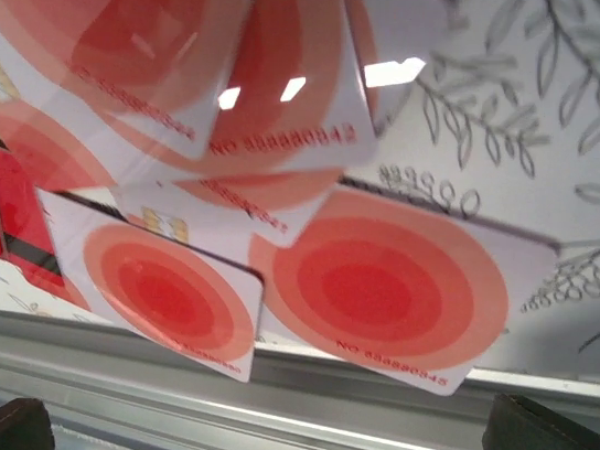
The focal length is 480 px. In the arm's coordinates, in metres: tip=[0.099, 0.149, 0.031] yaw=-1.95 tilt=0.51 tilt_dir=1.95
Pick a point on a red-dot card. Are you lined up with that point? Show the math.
Red-dot card: pixel (174, 295)
Going straight down, the gripper lands at: (316, 320)
Offset right in the image ≈ -0.039 m
Offset up in the image ≈ -0.007 m (as if seen from straight overhead; perspective puts the point's pixel above the landing spot)
Image right, in the arm's axes = (cos(yaw), sin(yaw)) = (cos(-1.95), sin(-1.95)) = (-0.370, -0.929)
Image up, in the arm's axes = (-sin(yaw), cos(yaw)) = (0.929, -0.370)
Move = offset right * image right + offset up * image up = -0.039 * (-0.370, -0.929) + (-0.007) * (0.929, -0.370) = (0.008, 0.039) m
Target = tip + move = (0.099, 0.149) + (0.008, 0.039) = (0.107, 0.188) m
Length of the move = sqrt(0.008^2 + 0.039^2) = 0.040 m
Lined up (within 0.02 m)? 0.040 >= 0.02, so no
